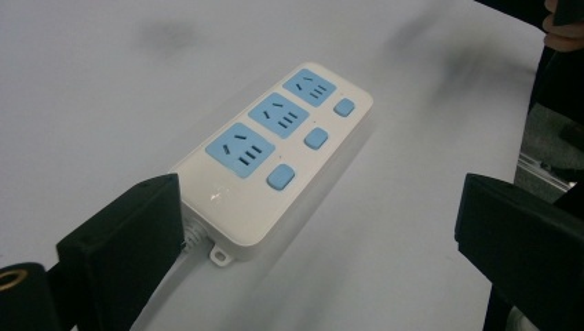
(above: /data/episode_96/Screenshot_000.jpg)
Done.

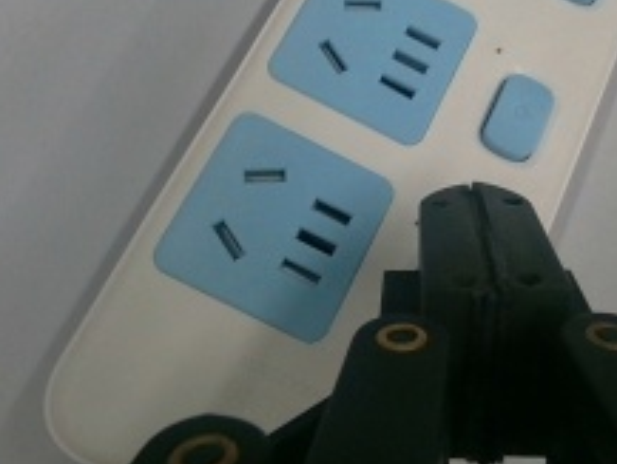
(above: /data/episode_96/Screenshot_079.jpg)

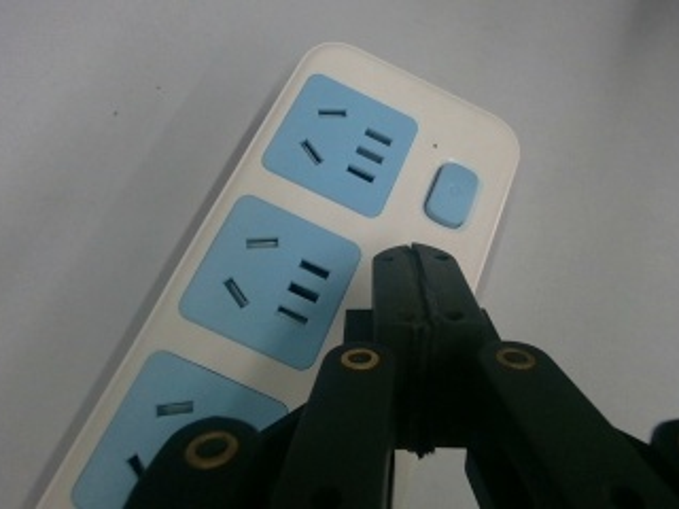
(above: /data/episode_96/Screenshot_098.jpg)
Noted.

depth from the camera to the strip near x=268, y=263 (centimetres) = 11.6
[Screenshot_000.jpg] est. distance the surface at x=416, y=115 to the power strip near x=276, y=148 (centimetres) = 16.1
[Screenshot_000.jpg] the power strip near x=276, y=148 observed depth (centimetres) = 20.1
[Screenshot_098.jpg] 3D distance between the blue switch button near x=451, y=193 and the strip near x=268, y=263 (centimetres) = 5.3
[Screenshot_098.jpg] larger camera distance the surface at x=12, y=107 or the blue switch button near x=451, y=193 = surface at x=12, y=107
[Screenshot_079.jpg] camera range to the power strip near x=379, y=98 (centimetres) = 12.4
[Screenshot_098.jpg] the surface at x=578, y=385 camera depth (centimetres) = 14.6
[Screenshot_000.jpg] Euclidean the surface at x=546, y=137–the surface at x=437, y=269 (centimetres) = 128.6
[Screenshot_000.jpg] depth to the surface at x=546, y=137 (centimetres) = 113.0
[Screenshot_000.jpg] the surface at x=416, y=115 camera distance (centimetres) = 28.7
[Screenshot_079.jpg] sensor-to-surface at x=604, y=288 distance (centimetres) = 14.6
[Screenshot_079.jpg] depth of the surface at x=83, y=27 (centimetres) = 15.9
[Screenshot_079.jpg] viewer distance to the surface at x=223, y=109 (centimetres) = 12.5
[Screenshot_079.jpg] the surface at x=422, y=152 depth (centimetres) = 12.2
